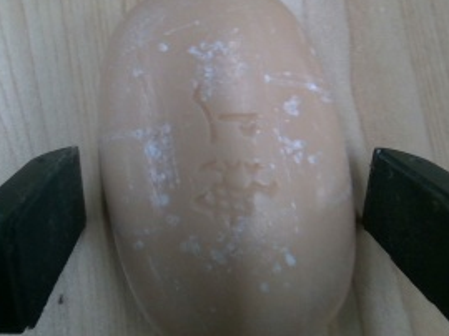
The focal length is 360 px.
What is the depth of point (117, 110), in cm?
8.2
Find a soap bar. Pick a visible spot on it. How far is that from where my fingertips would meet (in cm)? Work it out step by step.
Where the fingertips would meet: pixel (224, 170), depth ≈ 11.2 cm
Soap bar: pixel (226, 178), depth ≈ 7.6 cm
Ahead = object depth − fingertip depth = 7.6 − 11.2 = -3.6 cm
Right of the fingertips ≈ -0.2 cm
Down from the fingertips ≈ 0.0 cm
Distance = √(ahead² + right² + down²) = √((-3.6)² + (-0.2)² + 0.0²) = 3.6 cm
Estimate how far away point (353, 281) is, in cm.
9.9
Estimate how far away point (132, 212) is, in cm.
7.8
